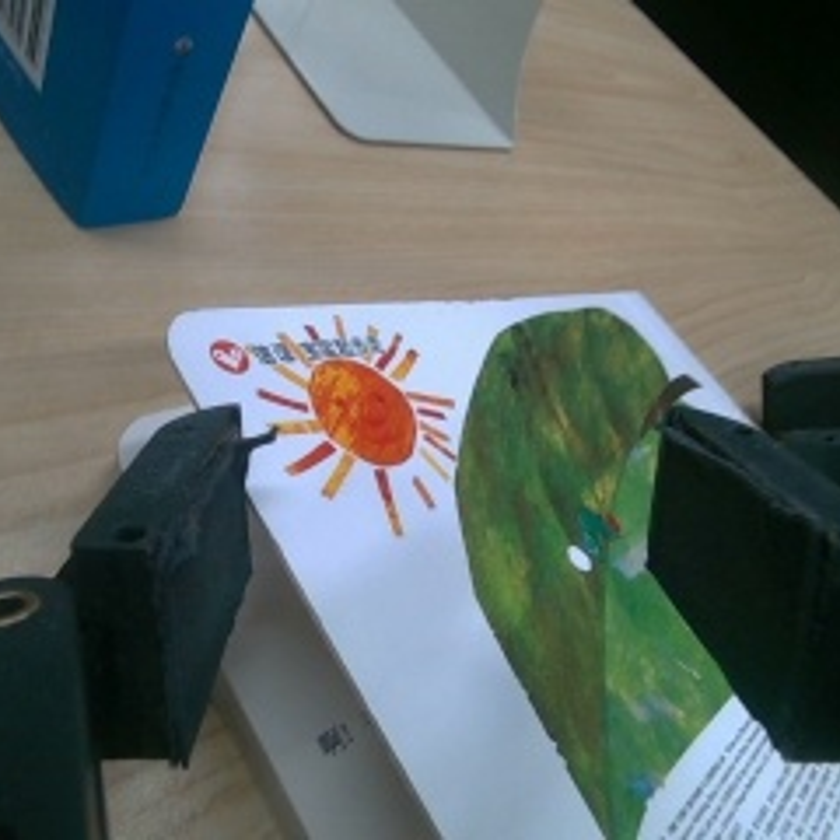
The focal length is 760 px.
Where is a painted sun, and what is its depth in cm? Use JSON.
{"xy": [369, 421], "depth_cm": 13.0}
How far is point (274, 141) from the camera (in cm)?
23.3
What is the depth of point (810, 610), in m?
0.07
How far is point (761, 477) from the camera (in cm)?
7.7
